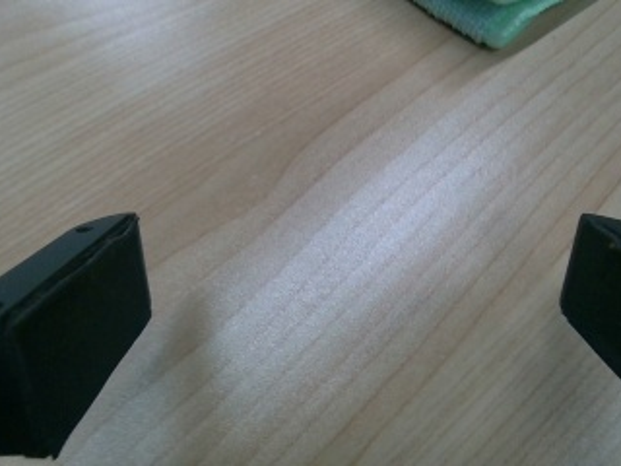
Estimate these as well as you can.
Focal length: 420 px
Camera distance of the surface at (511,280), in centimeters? 11.1 cm
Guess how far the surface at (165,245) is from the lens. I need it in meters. 0.120 m
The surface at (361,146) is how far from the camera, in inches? 5.2 in
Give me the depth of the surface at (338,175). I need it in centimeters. 12.8 cm
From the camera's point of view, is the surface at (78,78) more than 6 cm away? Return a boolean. true
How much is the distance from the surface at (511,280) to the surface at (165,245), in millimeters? 96 mm
